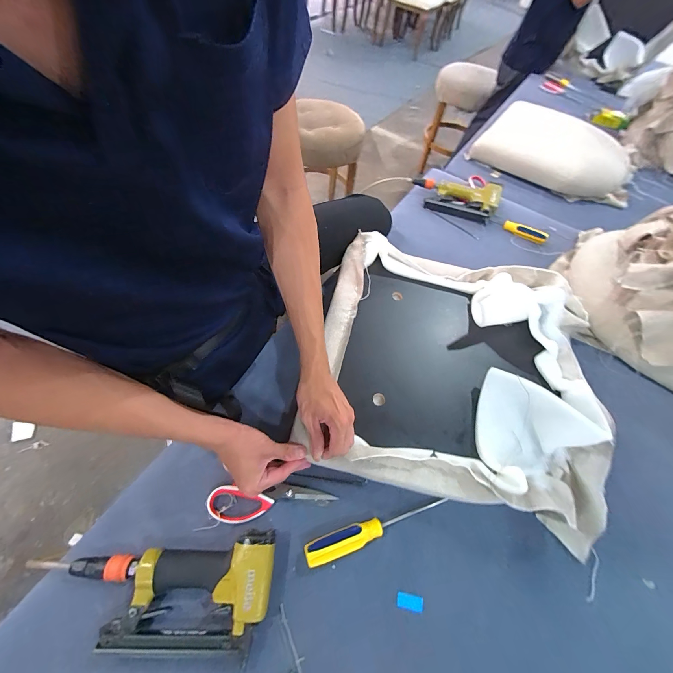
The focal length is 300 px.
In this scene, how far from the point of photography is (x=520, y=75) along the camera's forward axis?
154.7 centimetres

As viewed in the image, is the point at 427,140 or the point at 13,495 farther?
the point at 427,140

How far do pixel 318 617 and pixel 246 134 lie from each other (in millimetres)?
575

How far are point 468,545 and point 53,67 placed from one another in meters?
0.647

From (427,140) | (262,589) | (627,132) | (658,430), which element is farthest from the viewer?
(427,140)

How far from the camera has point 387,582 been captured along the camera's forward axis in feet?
1.440

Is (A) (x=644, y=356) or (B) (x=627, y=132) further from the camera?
(B) (x=627, y=132)

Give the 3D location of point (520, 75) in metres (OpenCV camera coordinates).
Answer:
(0.946, -1.340, 1.548)

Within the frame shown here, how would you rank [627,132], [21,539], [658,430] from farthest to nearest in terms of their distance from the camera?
1. [627,132]
2. [21,539]
3. [658,430]

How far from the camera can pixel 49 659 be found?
37.0 cm

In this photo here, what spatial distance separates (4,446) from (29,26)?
1617 millimetres

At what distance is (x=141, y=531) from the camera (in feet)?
1.407

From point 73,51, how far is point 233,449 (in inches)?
15.09

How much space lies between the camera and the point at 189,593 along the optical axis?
40.7cm

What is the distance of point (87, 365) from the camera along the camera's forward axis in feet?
1.006

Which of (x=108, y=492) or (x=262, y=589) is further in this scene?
(x=108, y=492)

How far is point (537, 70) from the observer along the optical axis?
150.1 cm

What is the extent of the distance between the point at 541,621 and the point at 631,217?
1101mm

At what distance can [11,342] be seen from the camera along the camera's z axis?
0.845 feet

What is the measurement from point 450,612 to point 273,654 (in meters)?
0.242

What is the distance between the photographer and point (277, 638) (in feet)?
1.266

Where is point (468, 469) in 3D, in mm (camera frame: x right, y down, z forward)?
(194, 195, 442)

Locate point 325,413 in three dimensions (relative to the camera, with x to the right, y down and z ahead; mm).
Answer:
(-15, 107, 418)
